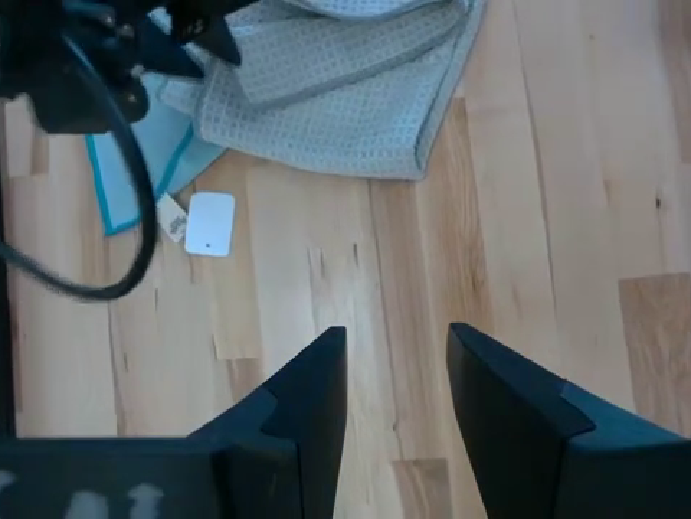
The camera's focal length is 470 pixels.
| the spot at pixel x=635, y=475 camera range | 0.045 metres |
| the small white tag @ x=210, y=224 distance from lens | 0.373 metres |
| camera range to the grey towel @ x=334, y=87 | 0.361 metres |
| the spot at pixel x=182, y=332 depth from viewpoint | 0.374 metres |
